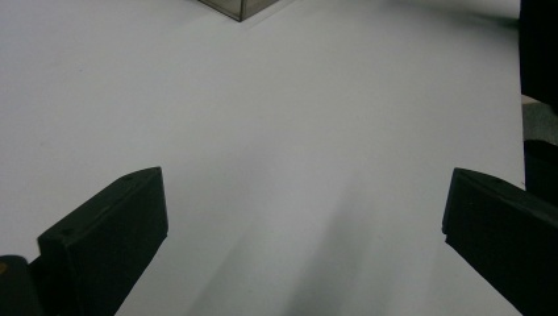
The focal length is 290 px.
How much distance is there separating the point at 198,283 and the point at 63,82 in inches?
6.43

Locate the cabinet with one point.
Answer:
(240,7)

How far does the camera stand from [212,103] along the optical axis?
19.5cm

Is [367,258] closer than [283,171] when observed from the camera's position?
Yes

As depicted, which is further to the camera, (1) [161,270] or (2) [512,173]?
(2) [512,173]

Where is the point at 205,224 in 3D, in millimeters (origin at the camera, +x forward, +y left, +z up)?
(143, 37, -33)

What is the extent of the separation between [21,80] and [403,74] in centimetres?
28.7

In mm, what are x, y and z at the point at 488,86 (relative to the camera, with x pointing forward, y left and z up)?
(262, -194, 67)

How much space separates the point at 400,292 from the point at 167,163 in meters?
0.138

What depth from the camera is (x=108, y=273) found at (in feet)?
0.209

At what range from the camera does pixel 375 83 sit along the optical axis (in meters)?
0.237

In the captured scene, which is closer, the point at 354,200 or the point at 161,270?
the point at 161,270

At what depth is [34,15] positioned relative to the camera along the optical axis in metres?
0.229

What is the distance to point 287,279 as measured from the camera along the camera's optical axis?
132 millimetres

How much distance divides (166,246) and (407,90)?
21.6cm

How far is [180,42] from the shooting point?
23.3 cm

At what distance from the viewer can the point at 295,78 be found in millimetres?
226

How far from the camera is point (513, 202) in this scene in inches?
2.71
